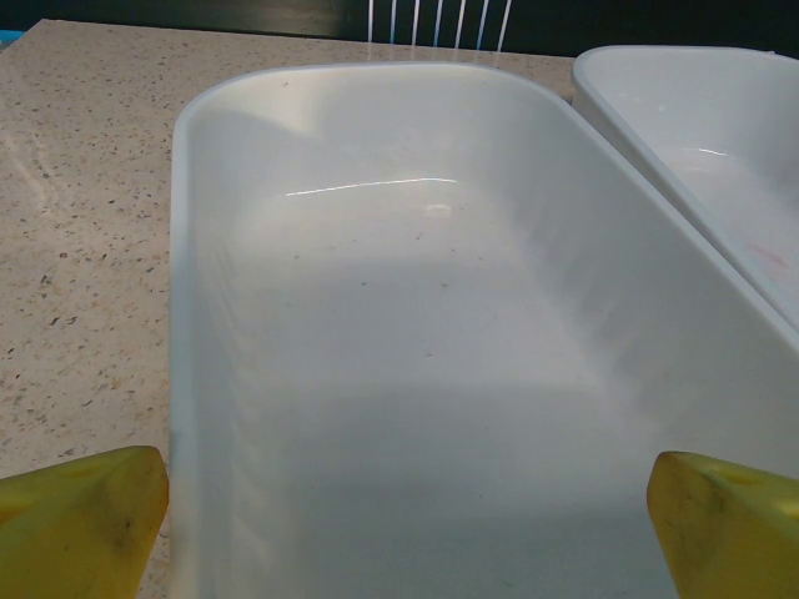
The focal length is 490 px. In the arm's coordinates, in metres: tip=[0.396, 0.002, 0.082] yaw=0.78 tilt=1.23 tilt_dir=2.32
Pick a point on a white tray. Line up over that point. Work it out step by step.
White tray: pixel (451, 327)
Going straight down, the gripper lands at: (384, 572)
Gap right in the picture ≈ 0.024 m
Gap up in the picture ≈ 0.094 m
Picture right, in the arm's axes = (cos(yaw), sin(yaw)) = (cos(0.78), sin(0.78)) = (0.711, 0.703)
Picture up, in the arm's axes = (-sin(yaw), cos(yaw)) = (-0.703, 0.711)
Move = gap right * picture right + gap up * picture up = 0.024 * (0.711, 0.703) + 0.094 * (-0.703, 0.711) = (-0.049, 0.084) m
New position = tip + move = (0.396, 0.002) + (-0.049, 0.084) = (0.347, 0.086) m
Distance to move = sqrt((-0.049)^2 + 0.084^2) = 0.097 m
Lined up already (within 0.02 m)? 0.097 >= 0.02, so no
